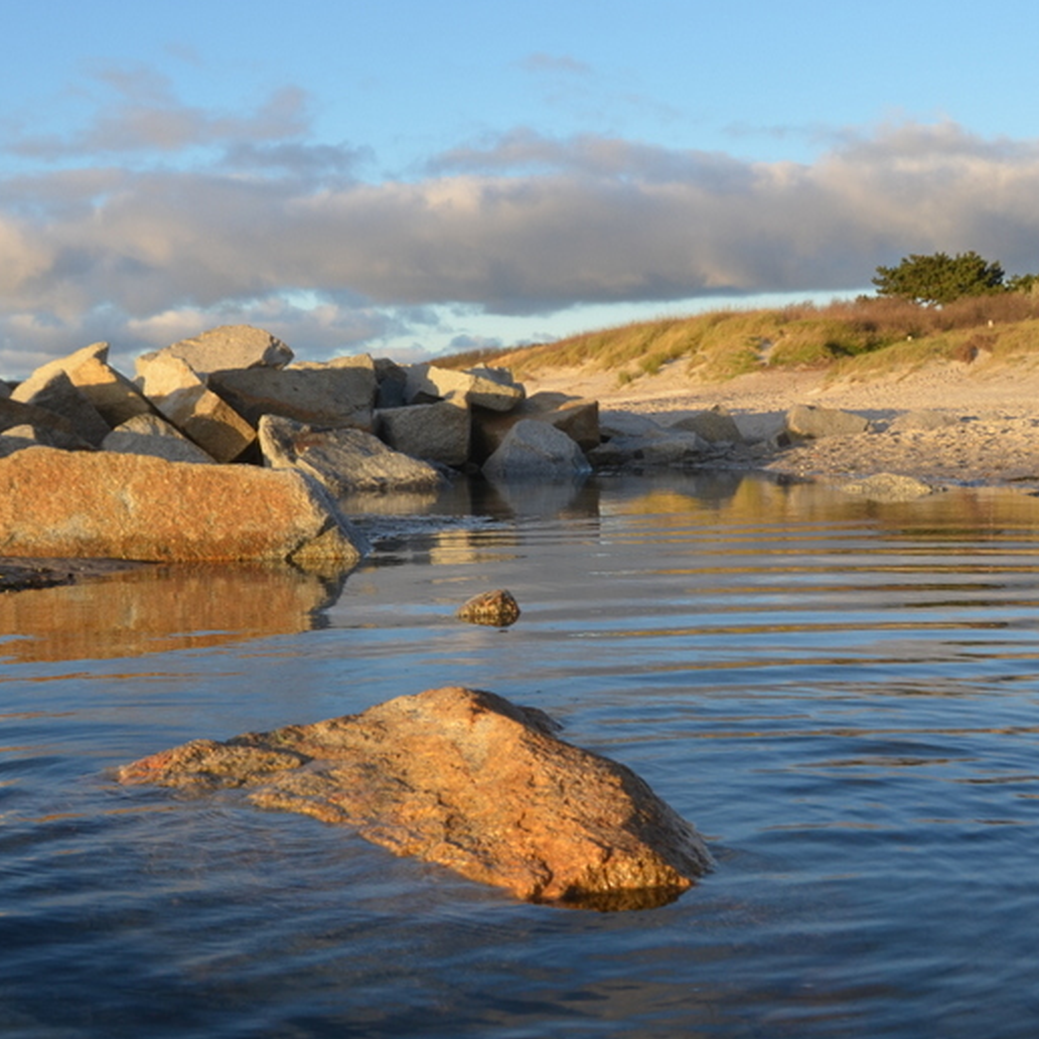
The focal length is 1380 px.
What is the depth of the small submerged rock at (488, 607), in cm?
621.7
